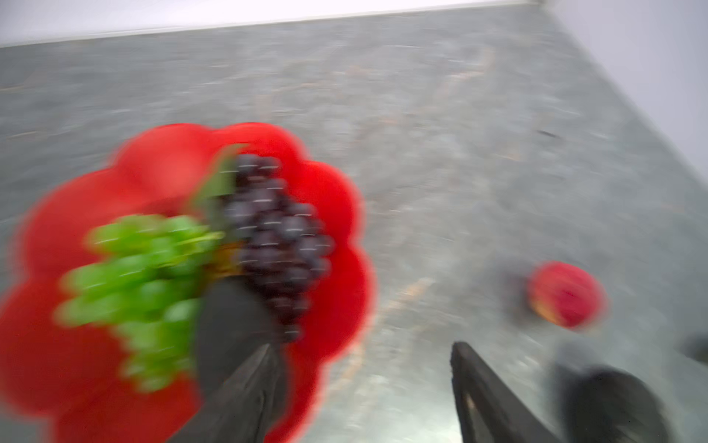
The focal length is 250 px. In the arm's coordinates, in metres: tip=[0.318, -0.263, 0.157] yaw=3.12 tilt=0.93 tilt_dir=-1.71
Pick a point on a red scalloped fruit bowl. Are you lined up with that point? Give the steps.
Red scalloped fruit bowl: at (92, 395)
Spot straight below the gripper: (333, 356)
Error right in the picture ≈ -0.155 m
Error up in the picture ≈ -0.020 m
Picture right, in the arm's axes = (cos(yaw), sin(yaw)) = (cos(3.12), sin(3.12)) = (-1.000, 0.022)
Picture up, in the arm's axes = (-sin(yaw), cos(yaw)) = (-0.022, -1.000)
Move = error right * picture right + error up * picture up = -0.155 * (-1.000, 0.022) + (-0.020) * (-0.022, -1.000) = (0.155, 0.017) m
New position = tip + move = (0.318, -0.263) + (0.155, 0.017) = (0.473, -0.246) m
Distance to move = sqrt(0.155^2 + 0.017^2) = 0.156 m
Lined up (within 0.02 m)? 0.156 >= 0.02, so no
